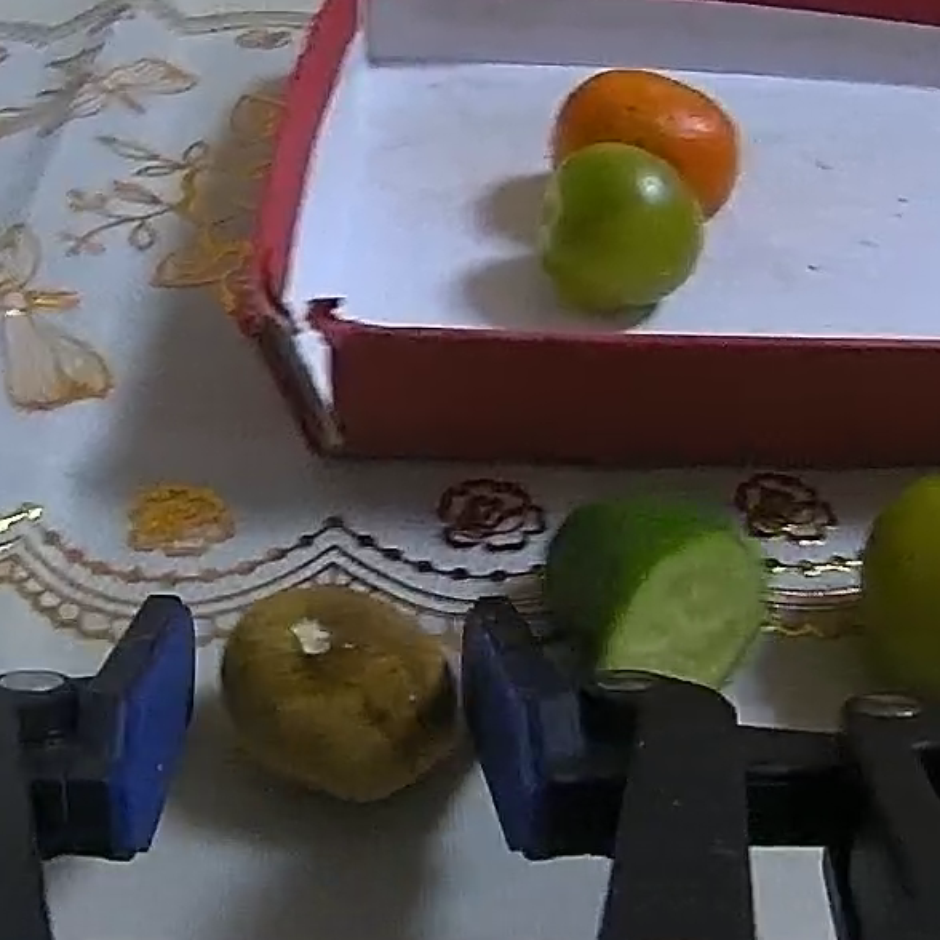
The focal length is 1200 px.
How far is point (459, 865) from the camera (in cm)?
14.6
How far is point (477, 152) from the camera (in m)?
0.309
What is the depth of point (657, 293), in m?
0.240
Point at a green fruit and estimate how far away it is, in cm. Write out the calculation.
Pixel: (619, 245)
Edge pixels: (543, 220), (700, 237)
Span in pixels = √((700 − 543)² + (237 − 220)²) = 158 px
Actual span ≈ 3.3 cm
Depth = focal length × actual span ÷ span in pixels = 1200 × 3.3 ÷ 158 = 25.1 cm
